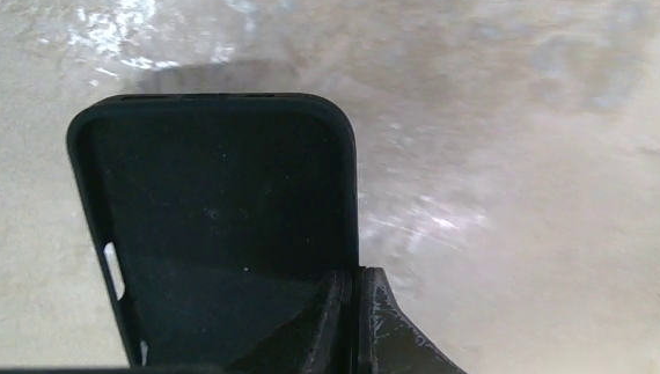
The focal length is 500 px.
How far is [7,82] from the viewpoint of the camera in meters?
0.160

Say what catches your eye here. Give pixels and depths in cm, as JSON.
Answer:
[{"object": "black phone case", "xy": [221, 202], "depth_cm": 14.9}]

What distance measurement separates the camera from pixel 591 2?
0.556ft

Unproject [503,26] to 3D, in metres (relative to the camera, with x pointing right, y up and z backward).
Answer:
(0.061, 0.056, -0.169)

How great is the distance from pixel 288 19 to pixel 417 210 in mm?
84

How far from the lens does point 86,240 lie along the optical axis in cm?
18.1

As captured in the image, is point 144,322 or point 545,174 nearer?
point 144,322

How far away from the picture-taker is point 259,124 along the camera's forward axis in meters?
0.138

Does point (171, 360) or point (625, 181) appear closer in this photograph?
point (171, 360)

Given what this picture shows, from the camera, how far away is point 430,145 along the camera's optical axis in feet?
0.599

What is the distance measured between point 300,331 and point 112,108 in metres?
0.087

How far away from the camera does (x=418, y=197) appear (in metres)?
0.190

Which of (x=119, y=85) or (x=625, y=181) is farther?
(x=625, y=181)

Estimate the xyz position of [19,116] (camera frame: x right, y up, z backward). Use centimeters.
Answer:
(-9.5, 2.2, -16.4)

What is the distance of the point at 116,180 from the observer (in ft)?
0.501

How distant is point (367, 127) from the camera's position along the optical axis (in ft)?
0.581

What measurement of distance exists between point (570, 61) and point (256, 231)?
12.8cm

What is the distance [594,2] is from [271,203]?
134mm
